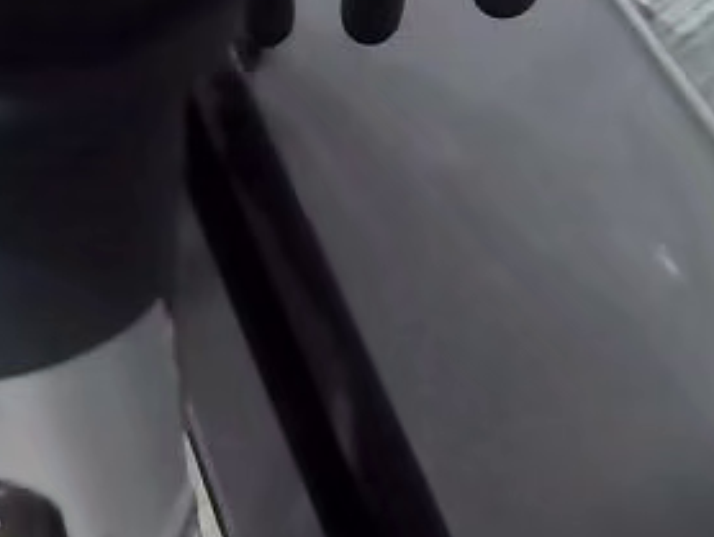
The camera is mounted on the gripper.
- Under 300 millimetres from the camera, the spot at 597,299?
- yes
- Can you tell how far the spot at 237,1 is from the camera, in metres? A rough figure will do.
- 0.07 metres
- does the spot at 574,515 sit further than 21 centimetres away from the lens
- no
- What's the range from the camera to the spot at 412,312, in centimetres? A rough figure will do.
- 13 centimetres
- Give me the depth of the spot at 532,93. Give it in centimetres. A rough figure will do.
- 24 centimetres
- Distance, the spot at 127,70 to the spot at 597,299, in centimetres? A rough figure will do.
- 15 centimetres
